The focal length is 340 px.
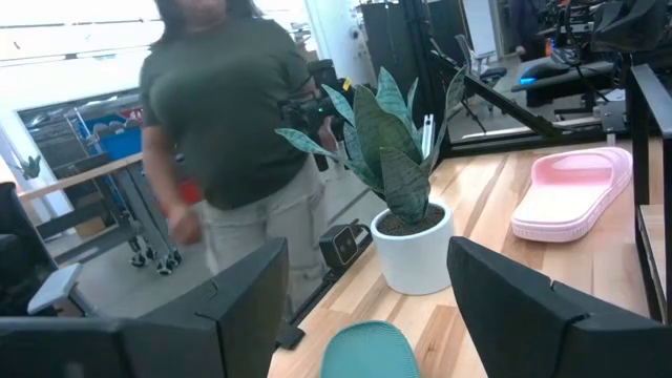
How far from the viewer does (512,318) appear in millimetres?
73

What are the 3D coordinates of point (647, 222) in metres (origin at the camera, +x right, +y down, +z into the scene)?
(0.287, 0.029, 0.312)

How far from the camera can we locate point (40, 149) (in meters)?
3.09

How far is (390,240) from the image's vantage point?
0.37 meters

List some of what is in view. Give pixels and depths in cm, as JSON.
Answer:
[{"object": "person", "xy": [227, 158], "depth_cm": 77.7}]

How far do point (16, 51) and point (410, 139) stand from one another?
13.722 ft

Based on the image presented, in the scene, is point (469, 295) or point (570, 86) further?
point (570, 86)

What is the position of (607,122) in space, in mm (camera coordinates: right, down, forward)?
(496, -126, 619)

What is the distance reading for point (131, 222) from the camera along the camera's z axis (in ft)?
8.82

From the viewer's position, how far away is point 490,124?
84.6 centimetres

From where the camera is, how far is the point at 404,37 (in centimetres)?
72.0

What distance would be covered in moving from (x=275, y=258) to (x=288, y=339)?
12.51 inches

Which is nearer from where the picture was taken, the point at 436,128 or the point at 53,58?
the point at 436,128

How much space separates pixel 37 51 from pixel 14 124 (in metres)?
0.72

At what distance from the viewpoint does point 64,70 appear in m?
3.28

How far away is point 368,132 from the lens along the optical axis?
0.30 metres

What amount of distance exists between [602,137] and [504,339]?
0.71 m

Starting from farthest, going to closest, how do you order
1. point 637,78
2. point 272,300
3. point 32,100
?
point 32,100, point 637,78, point 272,300
